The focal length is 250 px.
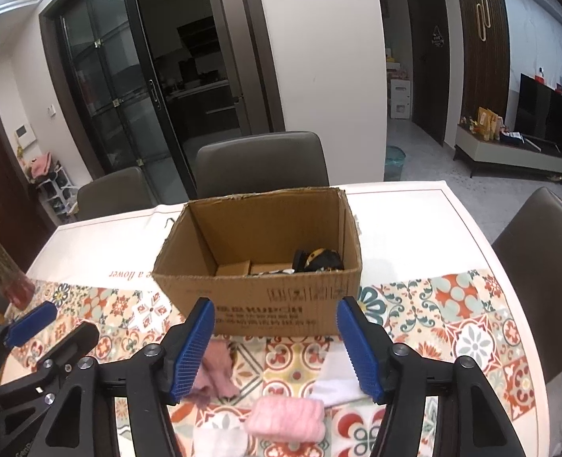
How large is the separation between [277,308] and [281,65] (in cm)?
120.8

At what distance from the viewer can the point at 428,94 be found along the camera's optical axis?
225.8 cm

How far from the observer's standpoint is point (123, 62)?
104.5 centimetres

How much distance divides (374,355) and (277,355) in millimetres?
269

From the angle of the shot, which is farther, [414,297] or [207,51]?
[207,51]

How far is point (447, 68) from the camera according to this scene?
1678mm

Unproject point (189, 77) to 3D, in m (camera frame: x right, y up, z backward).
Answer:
(-1.322, 2.230, -2.925)

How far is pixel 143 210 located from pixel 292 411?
0.678 metres

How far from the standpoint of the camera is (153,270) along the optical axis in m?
0.253

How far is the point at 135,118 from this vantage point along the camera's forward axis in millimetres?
1334

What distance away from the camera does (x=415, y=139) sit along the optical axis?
2.400 metres

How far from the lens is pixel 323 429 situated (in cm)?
19.7

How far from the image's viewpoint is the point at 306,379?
10.80 inches

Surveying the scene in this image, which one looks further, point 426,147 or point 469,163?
point 426,147

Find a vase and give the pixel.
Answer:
(13, 287)

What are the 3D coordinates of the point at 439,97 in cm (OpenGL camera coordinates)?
(177.9, 148.0, -204.1)

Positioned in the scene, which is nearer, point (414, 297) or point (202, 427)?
point (202, 427)

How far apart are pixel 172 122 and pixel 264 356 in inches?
60.73
